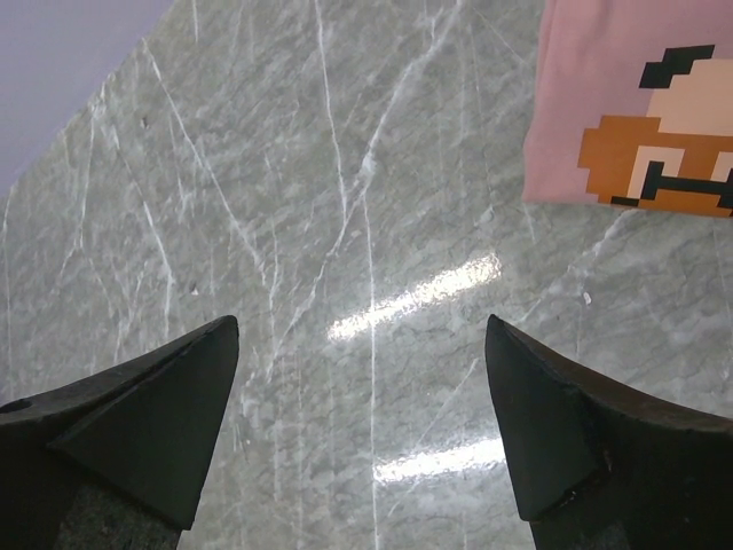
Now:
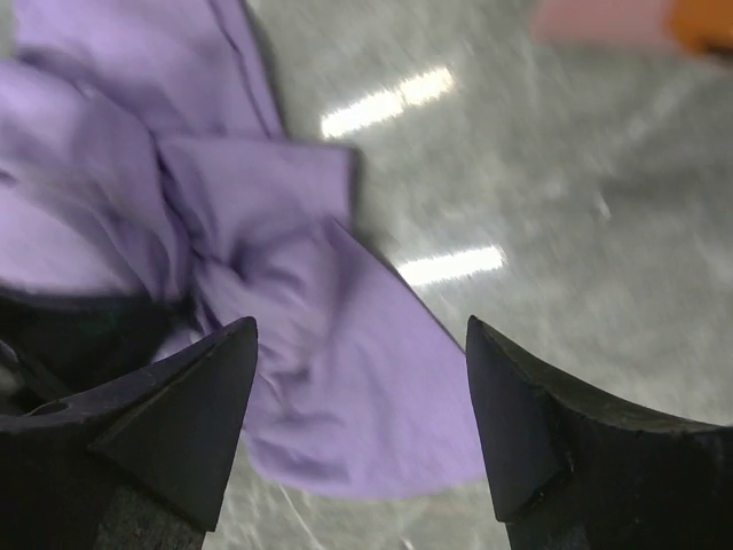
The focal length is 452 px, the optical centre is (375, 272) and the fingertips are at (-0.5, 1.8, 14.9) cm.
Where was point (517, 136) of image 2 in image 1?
[525, 256]
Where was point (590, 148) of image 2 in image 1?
[571, 261]
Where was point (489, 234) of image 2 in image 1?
[514, 320]
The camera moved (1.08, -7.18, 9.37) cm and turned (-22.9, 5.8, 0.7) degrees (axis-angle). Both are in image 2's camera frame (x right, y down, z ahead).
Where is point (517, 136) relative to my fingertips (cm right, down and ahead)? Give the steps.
In image 1: (525, 256)
Lens distortion: small
Corrected for the turn = (525, 256) rotated by (22.9, -5.8, -0.7) degrees = (486, 63)
Disparity in y = 63 - 136 = -73 px
Pixels from centre = 63 - 272 = -209 px
Depth = (focal length * move down - pixels from centre * move ahead) / disparity = (452 * (-7.18) - (-209) * 9.37) / (-73) = (-3245.36 - (-1958.33)) / (-73) = -1287.03 / (-73) = 17.6 cm
Right of the camera = (x - centre x) * depth / focal length = (517 - 375) * 17.6 / 452 = 5.5 cm
Down from the camera = (y - centre y) * depth / focal length = (136 - 272) * 17.6 / 452 = -5.3 cm
Offset = (right, down, depth) - fingertips = (5.5, -5.3, 17.6) - (-0.5, 1.8, 14.9) = (6.0, -7.1, 2.7) cm
Is that point where the fingertips would close? no
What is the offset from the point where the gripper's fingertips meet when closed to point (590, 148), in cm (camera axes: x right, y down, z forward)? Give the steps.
In image 1: (571, 261)
Lens distortion: small
Corrected for the turn = (571, 261) rotated by (22.9, -5.8, -0.7) degrees = (533, 70)
Disparity in y = 70 - 148 = -78 px
Pixels from centre = 70 - 272 = -202 px
Depth = (focal length * move down - pixels from centre * move ahead) / disparity = (452 * (-7.18) - (-202) * 9.37) / (-78) = (-3245.36 - (-1892.74)) / (-78) = -1352.62 / (-78) = 17.3 cm
Right of the camera = (x - centre x) * depth / focal length = (590 - 375) * 17.3 / 452 = 8.2 cm
Down from the camera = (y - centre y) * depth / focal length = (148 - 272) * 17.3 / 452 = -4.7 cm
Offset = (right, down, depth) - fingertips = (8.2, -4.7, 17.3) - (-0.5, 1.8, 14.9) = (8.7, -6.5, 2.4) cm
Is that point where the fingertips would close? no
